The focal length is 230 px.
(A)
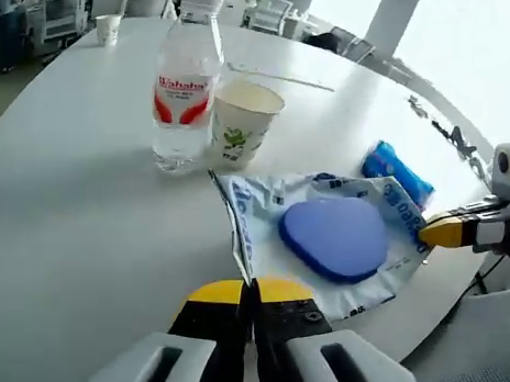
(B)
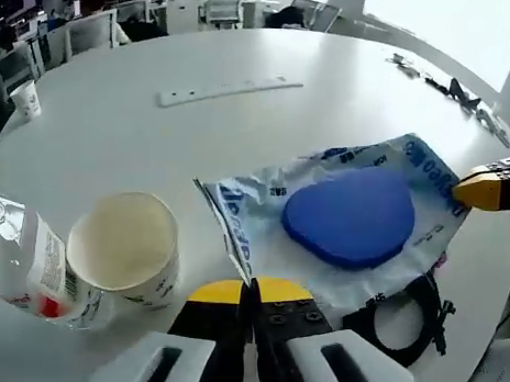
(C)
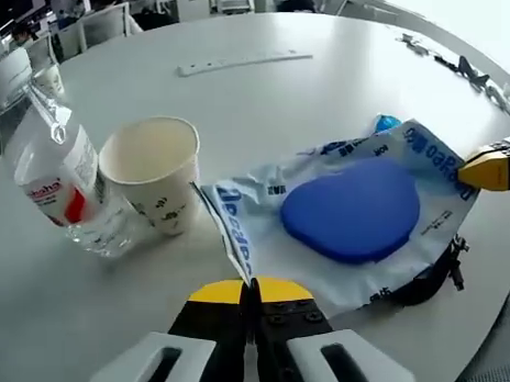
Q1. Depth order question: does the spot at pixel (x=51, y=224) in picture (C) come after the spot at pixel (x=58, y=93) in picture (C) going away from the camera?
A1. no

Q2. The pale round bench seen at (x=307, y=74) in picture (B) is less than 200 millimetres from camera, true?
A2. no

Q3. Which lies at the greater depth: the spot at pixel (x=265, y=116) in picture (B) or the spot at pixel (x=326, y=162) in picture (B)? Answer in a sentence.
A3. Looking at the spot at pixel (x=265, y=116) in picture (B) and the spot at pixel (x=326, y=162) in picture (B), the one further back is the spot at pixel (x=265, y=116) in picture (B).

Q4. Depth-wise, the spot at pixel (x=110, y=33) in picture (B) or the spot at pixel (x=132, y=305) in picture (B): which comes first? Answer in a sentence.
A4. Of the spot at pixel (x=110, y=33) in picture (B) and the spot at pixel (x=132, y=305) in picture (B), the shallower in depth is the spot at pixel (x=132, y=305) in picture (B).

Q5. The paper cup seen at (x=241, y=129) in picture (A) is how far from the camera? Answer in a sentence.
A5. The paper cup seen at (x=241, y=129) in picture (A) lies at roughly 211 millimetres from the camera.

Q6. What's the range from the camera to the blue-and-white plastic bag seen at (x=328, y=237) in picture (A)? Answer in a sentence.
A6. The blue-and-white plastic bag seen at (x=328, y=237) in picture (A) lies at roughly 160 millimetres from the camera.

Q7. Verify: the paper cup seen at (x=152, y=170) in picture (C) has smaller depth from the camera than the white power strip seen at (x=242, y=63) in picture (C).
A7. yes

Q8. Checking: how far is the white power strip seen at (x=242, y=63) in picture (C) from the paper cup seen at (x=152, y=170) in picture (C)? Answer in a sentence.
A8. Between the white power strip seen at (x=242, y=63) in picture (C) and the paper cup seen at (x=152, y=170) in picture (C), the distance is 346 millimetres.

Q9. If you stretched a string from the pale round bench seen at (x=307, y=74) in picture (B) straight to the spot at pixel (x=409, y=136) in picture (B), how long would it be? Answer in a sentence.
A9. A string stretched from the pale round bench seen at (x=307, y=74) in picture (B) to the spot at pixel (x=409, y=136) in picture (B) would measure 395 millimetres.

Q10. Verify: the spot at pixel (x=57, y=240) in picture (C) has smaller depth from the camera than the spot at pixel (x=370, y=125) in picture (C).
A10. yes

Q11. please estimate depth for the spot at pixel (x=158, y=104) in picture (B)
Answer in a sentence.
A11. The distance from the camera to the spot at pixel (x=158, y=104) in picture (B) is 359 millimetres.

